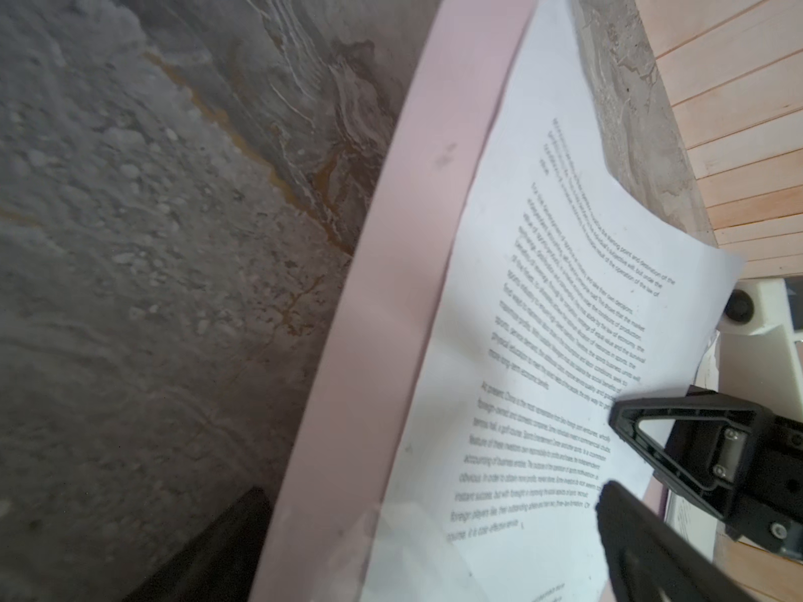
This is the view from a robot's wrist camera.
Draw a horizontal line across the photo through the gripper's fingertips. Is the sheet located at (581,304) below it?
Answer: no
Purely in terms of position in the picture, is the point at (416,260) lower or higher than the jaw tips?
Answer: higher
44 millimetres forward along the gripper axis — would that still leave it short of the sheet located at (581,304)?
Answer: yes
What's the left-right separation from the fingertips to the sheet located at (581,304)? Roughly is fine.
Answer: 76 millimetres to the right
